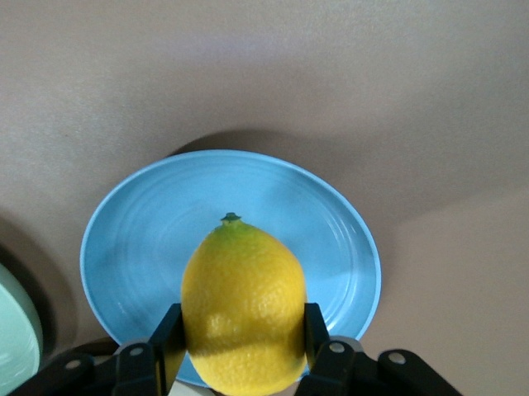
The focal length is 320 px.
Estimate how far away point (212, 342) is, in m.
0.13
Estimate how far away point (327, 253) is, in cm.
21.8
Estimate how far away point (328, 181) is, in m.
0.21
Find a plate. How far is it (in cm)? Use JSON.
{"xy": [144, 233], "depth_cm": 21.8}
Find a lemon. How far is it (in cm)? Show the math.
Position in the image: (243, 282)
Edges: (181, 304), (303, 304)
Apparent span = 303 - 181 = 122 px
Real span ≈ 5.6 cm
Depth = focal length × real span / apparent span = 320 × 5.6 / 122 = 14.7 cm
